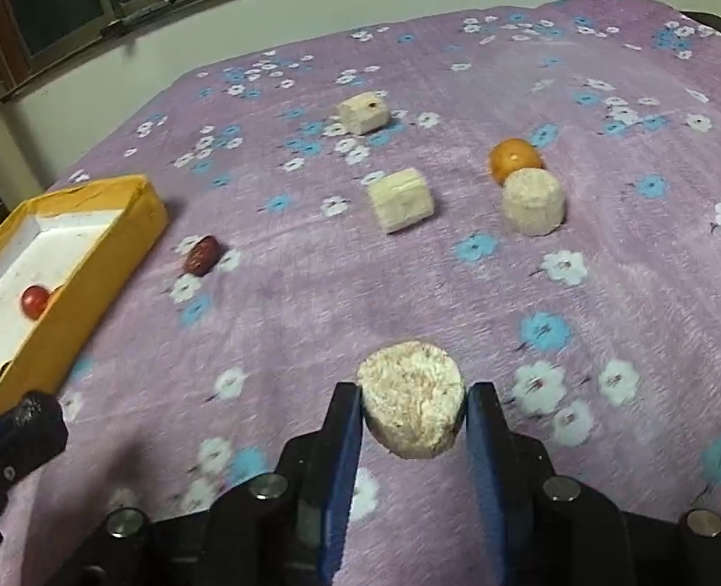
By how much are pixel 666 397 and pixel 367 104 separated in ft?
0.976

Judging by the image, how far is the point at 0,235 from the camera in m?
0.391

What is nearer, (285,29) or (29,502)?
(29,502)

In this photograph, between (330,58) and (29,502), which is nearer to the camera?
(29,502)

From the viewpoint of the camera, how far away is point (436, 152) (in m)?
0.325

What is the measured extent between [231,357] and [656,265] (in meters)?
0.218

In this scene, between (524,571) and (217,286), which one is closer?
(524,571)

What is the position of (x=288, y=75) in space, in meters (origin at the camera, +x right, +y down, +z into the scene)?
(-0.096, -0.273, 0.559)

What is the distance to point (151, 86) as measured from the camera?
144.0cm

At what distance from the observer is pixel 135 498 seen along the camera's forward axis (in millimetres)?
190

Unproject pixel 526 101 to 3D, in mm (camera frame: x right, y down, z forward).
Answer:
(129, -152, 343)

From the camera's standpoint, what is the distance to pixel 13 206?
1.555 m

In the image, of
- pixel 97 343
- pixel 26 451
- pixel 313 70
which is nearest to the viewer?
pixel 26 451

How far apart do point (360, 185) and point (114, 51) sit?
1547mm

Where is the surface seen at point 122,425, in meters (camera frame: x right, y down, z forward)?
(-0.126, 0.070, 0.223)

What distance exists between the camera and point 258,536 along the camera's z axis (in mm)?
65

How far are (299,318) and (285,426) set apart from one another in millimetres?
63

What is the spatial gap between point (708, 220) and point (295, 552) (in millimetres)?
255

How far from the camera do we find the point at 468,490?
0.159 metres

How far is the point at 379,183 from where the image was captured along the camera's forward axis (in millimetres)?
263

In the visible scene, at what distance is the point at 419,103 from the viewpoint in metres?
0.399

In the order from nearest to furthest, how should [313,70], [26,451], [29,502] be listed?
[26,451]
[29,502]
[313,70]

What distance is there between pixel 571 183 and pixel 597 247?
0.050m
